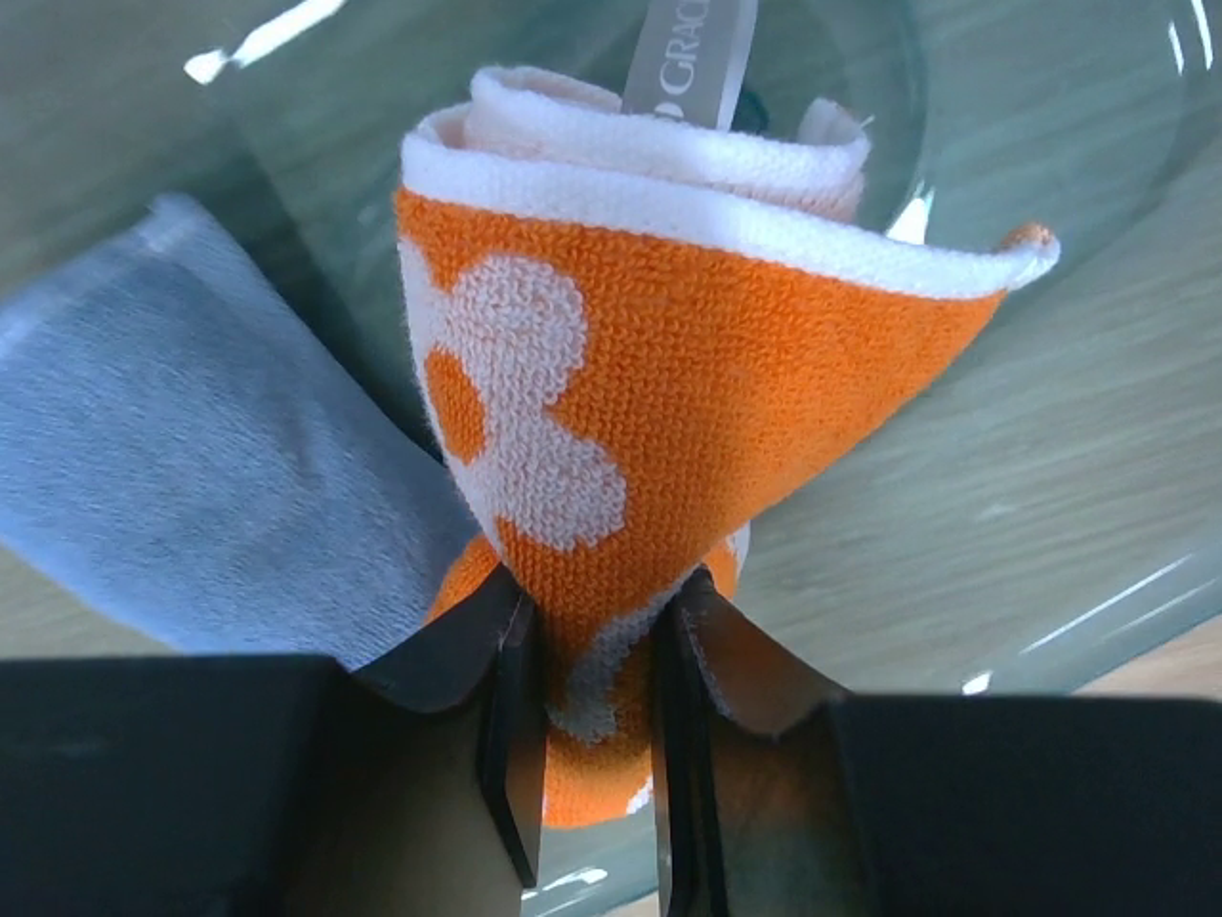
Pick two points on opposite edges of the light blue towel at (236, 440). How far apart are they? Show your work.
True span ≈ 8.8 cm
Opposite edges: (73, 590), (329, 355)
Apparent span = √((329 − 73)² + (590 − 355)²) = 348 px
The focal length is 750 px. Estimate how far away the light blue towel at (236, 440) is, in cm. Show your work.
Depth = focal length × true span ÷ apparent span = 750 × 8.8 ÷ 348 = 19.0 cm
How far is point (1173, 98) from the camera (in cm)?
18.1
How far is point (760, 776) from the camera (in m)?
0.042
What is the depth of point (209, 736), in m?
0.032
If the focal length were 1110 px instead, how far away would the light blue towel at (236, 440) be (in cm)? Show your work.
Depth = focal length × true span ÷ apparent span = 1110 × 8.8 ÷ 348 = 28.1 cm
